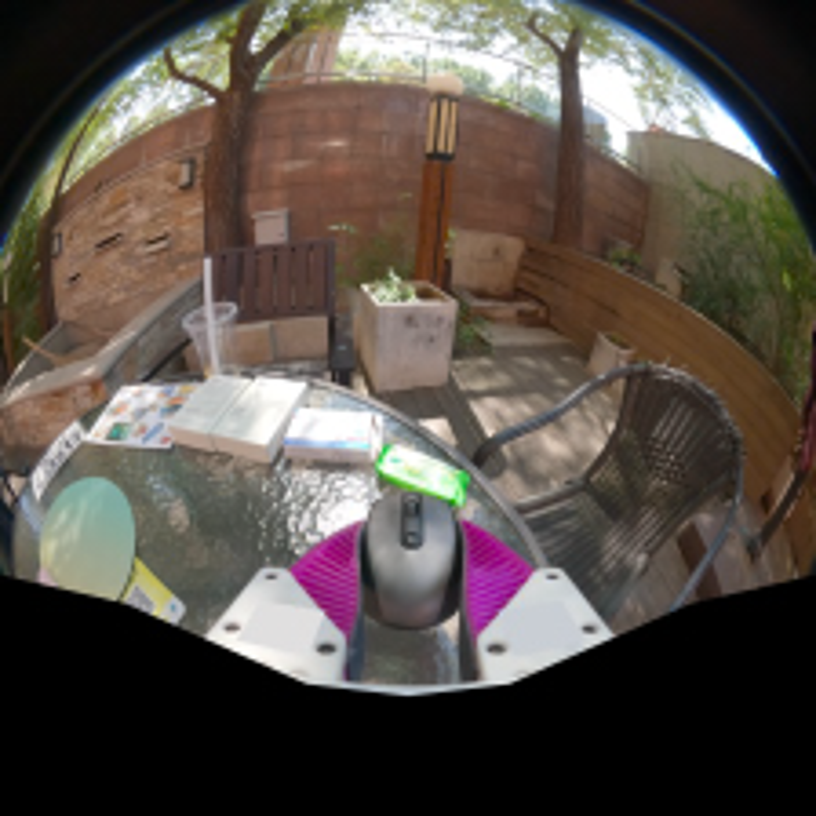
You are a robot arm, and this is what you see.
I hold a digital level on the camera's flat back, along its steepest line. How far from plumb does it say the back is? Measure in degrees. 36
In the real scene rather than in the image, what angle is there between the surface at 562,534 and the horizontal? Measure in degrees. 3
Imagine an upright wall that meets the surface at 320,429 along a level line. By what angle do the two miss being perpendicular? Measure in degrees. 2
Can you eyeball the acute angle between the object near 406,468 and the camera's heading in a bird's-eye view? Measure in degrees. 73
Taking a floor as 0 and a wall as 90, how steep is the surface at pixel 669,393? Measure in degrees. 74
